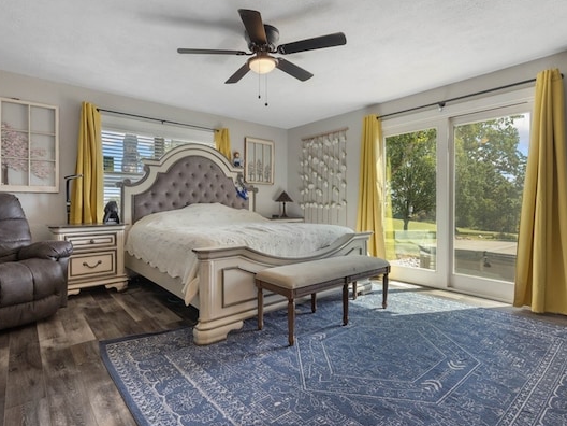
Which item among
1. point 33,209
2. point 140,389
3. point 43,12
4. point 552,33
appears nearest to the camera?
point 140,389

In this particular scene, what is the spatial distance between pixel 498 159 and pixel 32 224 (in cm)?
535

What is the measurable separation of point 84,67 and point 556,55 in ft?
15.3

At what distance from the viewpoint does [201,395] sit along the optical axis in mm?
1654

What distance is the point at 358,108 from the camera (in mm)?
4680

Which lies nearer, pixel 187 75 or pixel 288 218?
pixel 187 75

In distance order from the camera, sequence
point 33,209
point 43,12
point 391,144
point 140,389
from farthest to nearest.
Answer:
point 391,144, point 33,209, point 43,12, point 140,389

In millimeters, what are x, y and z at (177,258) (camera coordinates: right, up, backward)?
(-907, -389, -2547)

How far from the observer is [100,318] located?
266cm

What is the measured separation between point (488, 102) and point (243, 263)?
10.6 ft

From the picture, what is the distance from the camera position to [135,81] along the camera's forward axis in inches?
136

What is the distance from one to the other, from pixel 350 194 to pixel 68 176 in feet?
12.6

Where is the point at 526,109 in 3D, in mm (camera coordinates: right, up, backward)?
(2512, 1077, -3384)

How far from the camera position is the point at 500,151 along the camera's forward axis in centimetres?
362

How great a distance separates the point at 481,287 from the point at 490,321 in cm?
92

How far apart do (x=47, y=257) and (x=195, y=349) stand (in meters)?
1.58

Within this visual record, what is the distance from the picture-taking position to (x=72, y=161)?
11.8 feet

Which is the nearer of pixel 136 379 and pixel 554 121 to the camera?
pixel 136 379

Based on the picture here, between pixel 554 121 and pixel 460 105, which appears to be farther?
pixel 460 105

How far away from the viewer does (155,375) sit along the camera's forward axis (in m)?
1.82

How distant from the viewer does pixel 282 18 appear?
2.35 m

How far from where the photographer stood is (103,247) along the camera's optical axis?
3359 millimetres

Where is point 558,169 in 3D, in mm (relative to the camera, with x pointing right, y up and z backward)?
(2531, 401, -3030)
